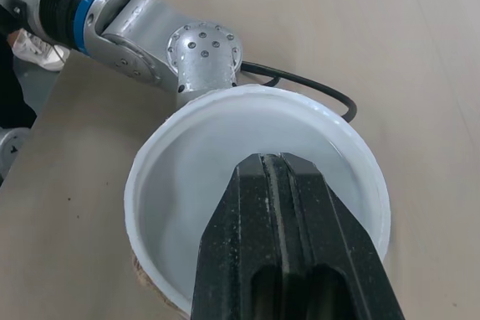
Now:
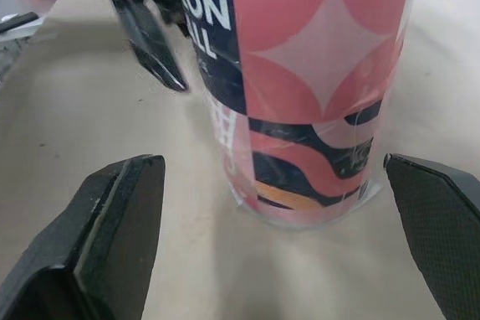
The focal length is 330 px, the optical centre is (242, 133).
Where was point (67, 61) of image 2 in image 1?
[105, 106]
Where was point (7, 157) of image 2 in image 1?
[49, 214]
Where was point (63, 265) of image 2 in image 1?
on the gripper
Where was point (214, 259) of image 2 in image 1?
out of view
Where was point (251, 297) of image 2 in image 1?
out of view
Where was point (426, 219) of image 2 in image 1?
on the gripper
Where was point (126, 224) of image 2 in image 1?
on the gripper
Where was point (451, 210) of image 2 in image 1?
out of view
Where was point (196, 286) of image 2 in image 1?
out of view
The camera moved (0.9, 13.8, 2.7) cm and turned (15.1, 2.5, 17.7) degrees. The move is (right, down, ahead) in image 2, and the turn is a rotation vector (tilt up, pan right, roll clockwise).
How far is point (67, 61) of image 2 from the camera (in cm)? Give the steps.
In image 1: (105, 106)
Lens distortion: small
Without the rotation = (105, 106) rotated by (-15.1, -2.5, -17.7) degrees = (95, 241)
Shift in y = 241 - 61 = 180 px
Pixels from centre = 241 - 133 = 108 px
Depth = (focal length * move down - pixels from centre * move ahead) / shift = (330 * 13.8 - 108 * 2.7) / 180 = (4554 - 291.6) / 180 = 4262.4 / 180 = 23.7 cm
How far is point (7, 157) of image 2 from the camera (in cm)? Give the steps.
In image 1: (49, 214)
Lens distortion: small
Without the rotation = (49, 214) rotated by (-15.1, -2.5, -17.7) degrees = (55, 388)
Shift in y = 388 - 157 = 231 px
Pixels from centre = 388 - 133 = 255 px
Depth = (focal length * move down - pixels from centre * move ahead) / shift = (330 * 13.8 - 255 * 2.7) / 231 = (4554 - 688.5) / 231 = 3865.5 / 231 = 16.7 cm
